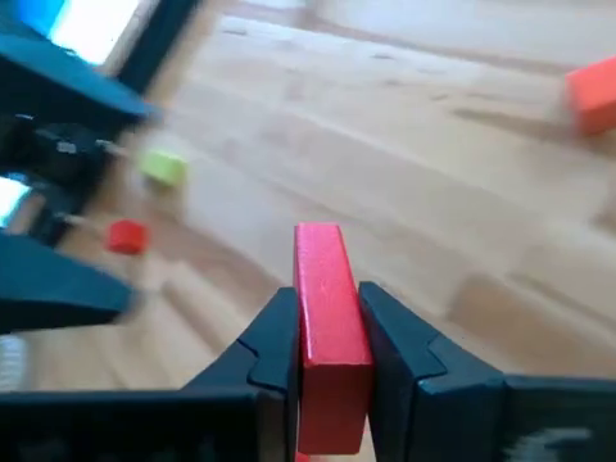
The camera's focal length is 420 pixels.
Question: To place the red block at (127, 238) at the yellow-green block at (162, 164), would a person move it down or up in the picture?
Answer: Up

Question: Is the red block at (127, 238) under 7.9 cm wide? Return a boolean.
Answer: True

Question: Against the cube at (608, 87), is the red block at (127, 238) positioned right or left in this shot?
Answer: Left

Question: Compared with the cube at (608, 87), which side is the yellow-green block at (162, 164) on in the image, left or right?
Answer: Left

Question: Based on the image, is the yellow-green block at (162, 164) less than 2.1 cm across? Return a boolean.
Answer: False

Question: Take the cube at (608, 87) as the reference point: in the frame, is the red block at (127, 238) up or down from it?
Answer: Down

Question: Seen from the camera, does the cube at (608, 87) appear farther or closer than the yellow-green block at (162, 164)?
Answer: Closer

